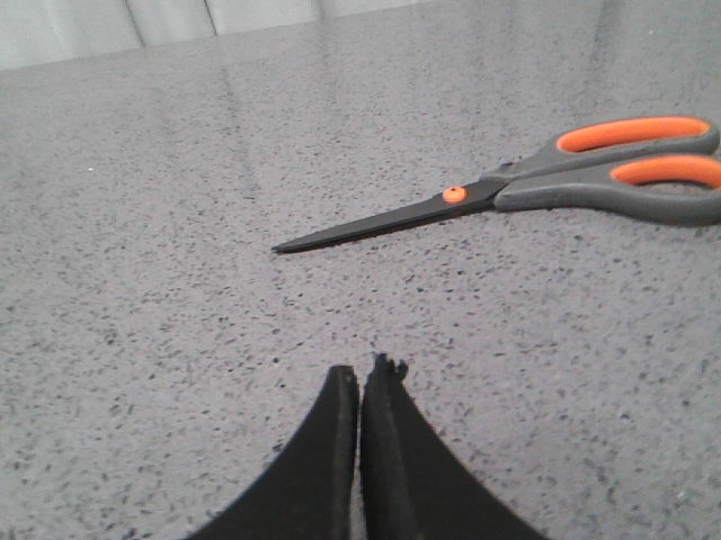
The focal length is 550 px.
Estimate the distance from the camera to the spot at pixel (541, 405). A rough figure will do. Spell it out.

Six inches.

Give me the depth of the spot at pixel (15, 412). A rough figure will do. Spell it out.

Seven inches.

What is the distance between the spot at pixel (363, 277) and the spot at pixel (687, 522), measured point to point? A rough figure will do. Spell it out.

Five inches.

Less than 10 inches between the lens and the spot at pixel (363, 277)?

Yes.

Work out how much farther the spot at pixel (34, 216) lies from the camera than the spot at pixel (633, 495) does. A rough figure will do. Spell it out.

Six inches.

